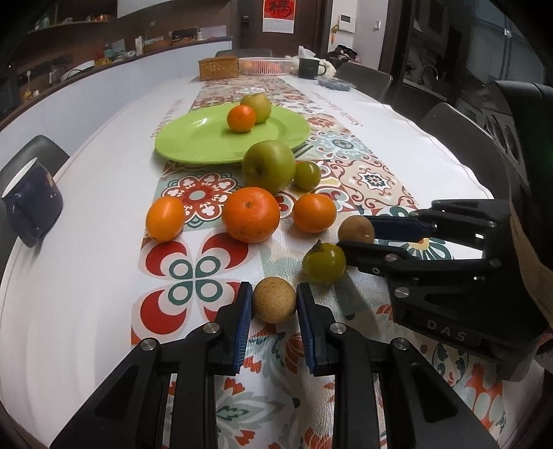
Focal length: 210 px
Q1. How far into the scene is the small tan round fruit at x=275, y=299, counting from the camera? [mm] Tell me briefly.
A1. I'd say 105 millimetres.

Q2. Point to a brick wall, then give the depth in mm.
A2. I can't see the brick wall here.

